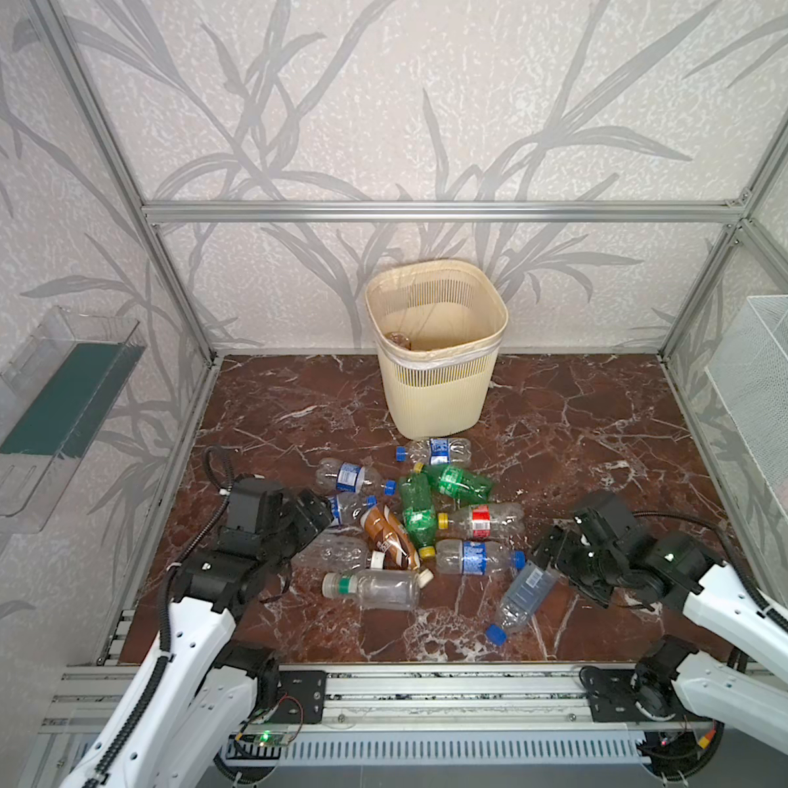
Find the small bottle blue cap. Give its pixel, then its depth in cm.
(430, 451), 100.9 cm
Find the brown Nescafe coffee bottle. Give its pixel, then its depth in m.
(383, 521), 0.883 m
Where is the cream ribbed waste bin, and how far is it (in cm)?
(439, 327), 110.5 cm
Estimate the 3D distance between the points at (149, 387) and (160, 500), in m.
0.243
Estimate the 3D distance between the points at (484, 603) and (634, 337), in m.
0.807
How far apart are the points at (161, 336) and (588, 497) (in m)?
0.955
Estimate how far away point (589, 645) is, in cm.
80.5
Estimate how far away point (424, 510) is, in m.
0.903
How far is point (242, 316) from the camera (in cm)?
119.7
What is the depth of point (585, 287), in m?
1.149
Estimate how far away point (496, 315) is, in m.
0.932
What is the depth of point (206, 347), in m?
1.251
